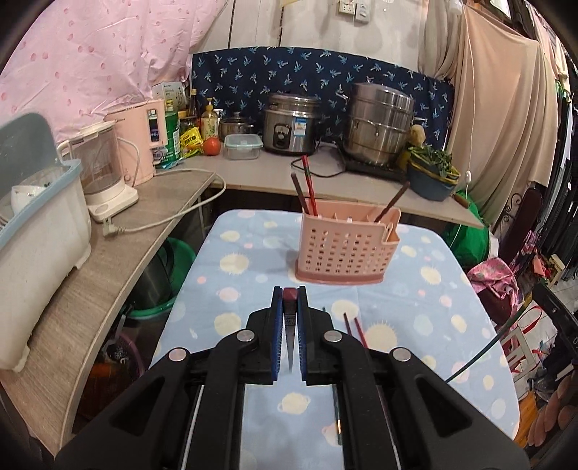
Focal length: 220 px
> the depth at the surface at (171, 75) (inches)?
It's about 31.1 in away.
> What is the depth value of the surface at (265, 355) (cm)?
The surface at (265, 355) sits about 7.1 cm away.
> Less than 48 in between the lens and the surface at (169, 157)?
yep
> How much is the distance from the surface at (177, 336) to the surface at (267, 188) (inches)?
The distance is about 19.1 in.
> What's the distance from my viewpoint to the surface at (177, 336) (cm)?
I'd say 30.1 cm.
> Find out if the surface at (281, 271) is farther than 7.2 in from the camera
yep
